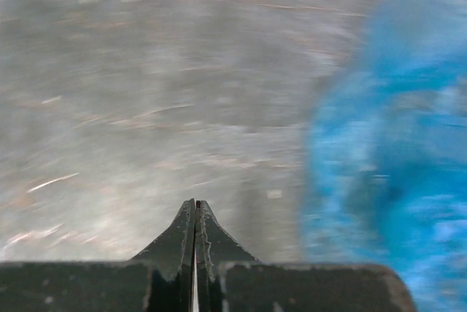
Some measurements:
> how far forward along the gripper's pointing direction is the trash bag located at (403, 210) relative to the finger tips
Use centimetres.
roughly 0.5cm
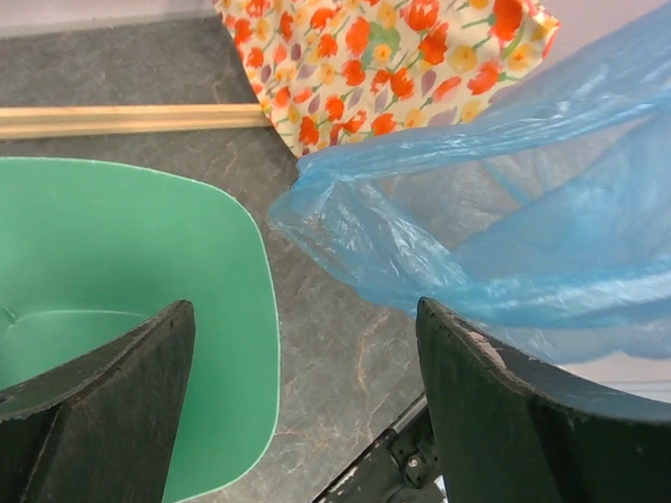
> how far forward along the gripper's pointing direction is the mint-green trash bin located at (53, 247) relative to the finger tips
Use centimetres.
roughly 17.2cm
